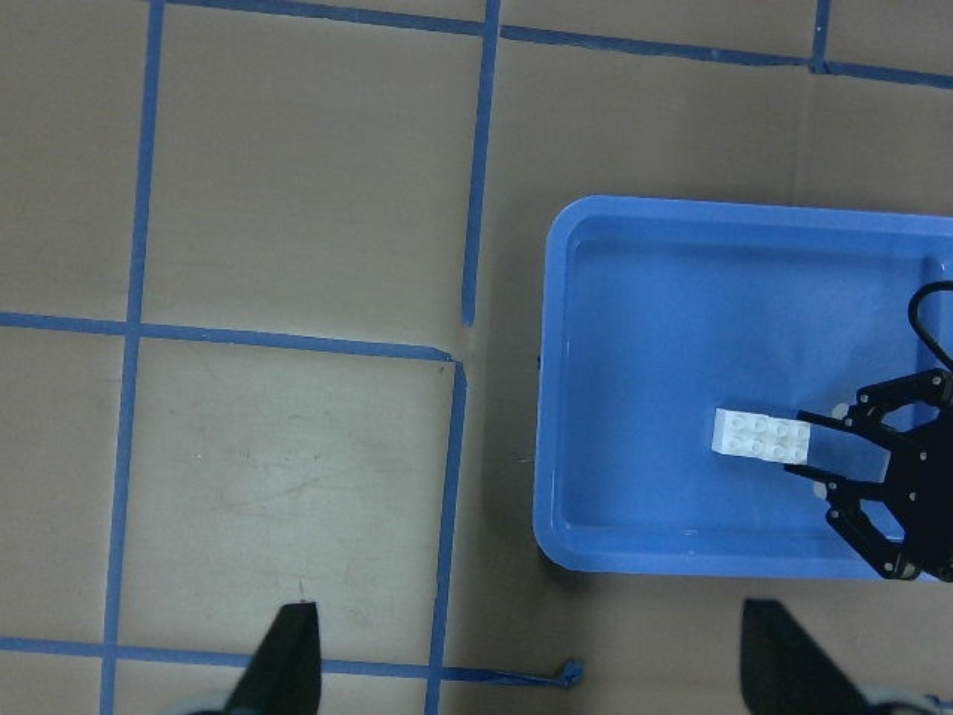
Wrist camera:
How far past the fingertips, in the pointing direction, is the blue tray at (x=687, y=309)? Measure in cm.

36.4 centimetres

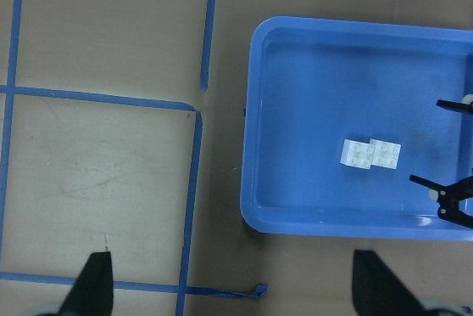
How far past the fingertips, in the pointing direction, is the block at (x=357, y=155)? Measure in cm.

33.4 centimetres

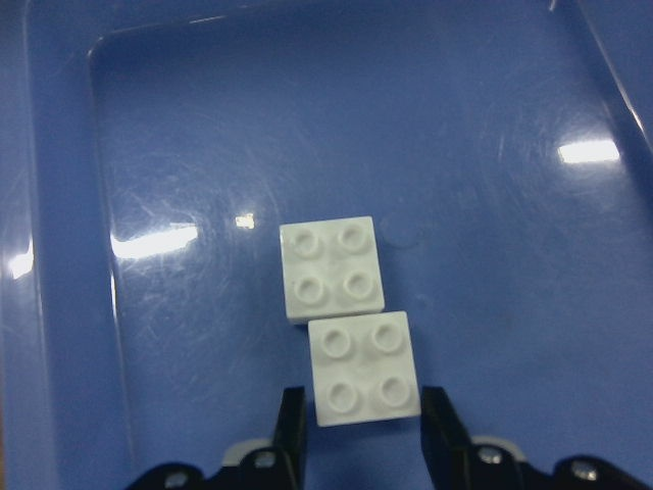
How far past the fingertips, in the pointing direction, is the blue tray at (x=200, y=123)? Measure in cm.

4.2 centimetres

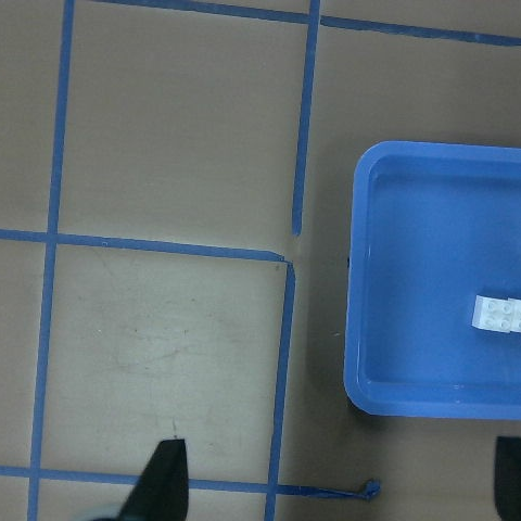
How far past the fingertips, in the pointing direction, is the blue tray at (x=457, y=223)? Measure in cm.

36.4 centimetres

